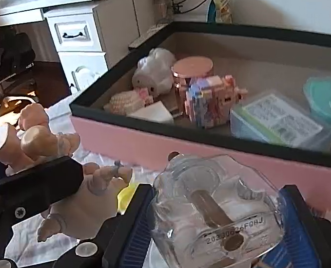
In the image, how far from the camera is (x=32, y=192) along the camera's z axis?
112 millimetres

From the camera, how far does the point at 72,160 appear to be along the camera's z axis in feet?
0.44

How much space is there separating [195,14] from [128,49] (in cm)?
38.4

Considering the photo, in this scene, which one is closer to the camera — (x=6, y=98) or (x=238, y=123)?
(x=238, y=123)

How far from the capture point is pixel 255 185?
0.371 ft

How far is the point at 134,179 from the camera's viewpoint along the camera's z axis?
28.1cm

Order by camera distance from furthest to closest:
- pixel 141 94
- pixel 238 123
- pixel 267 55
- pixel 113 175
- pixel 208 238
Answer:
1. pixel 267 55
2. pixel 141 94
3. pixel 238 123
4. pixel 113 175
5. pixel 208 238

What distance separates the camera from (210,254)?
9.9 cm

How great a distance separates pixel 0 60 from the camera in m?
1.59

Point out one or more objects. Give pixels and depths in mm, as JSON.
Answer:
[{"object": "storage box", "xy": [221, 147], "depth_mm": 227}, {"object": "bottle", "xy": [216, 217], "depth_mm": 104}]

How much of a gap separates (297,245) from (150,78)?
29.3 cm

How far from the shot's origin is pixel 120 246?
3.35 inches

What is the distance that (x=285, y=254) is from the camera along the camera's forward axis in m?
0.18

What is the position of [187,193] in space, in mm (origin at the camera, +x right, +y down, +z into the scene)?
(8, 23, 115)

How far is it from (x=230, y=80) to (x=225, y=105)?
0.083ft

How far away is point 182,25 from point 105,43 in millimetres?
803

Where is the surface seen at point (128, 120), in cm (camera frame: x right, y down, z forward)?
(-3.3, -1.2, 26.4)

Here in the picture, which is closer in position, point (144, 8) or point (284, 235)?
point (284, 235)
